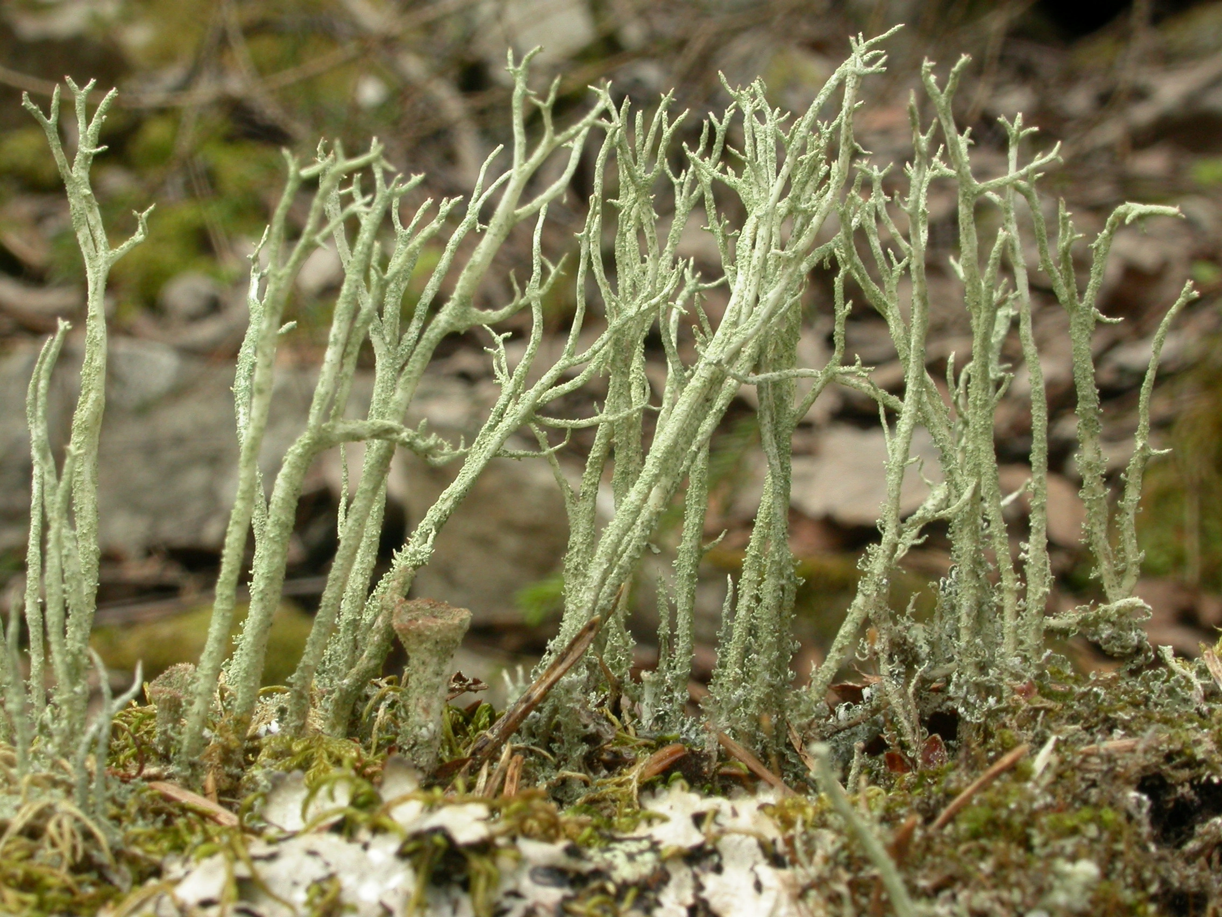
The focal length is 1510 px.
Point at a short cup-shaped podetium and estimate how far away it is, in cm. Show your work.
Location: (427, 672)
Opposite edges: (419, 768), (432, 599)
Size in the image = √((432 - 419)² + (768 - 599)²) = 169 px
Actual size ≈ 1.5 cm
Depth = focal length · actual size / size in the image = 1510 · 1.5 / 169 = 13.4 cm
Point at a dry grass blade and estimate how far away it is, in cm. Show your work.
Location: (534, 695)
Opposite edges: (468, 767), (601, 619)
Size in the image = √((601 - 468)² + (767 - 619)²) = 199 px
Actual size ≈ 1.8 cm
Depth = focal length · actual size / size in the image = 1510 · 1.8 / 199 = 13.7 cm
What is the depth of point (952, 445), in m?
0.144
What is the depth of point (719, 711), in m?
0.141
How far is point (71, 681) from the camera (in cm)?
13.0
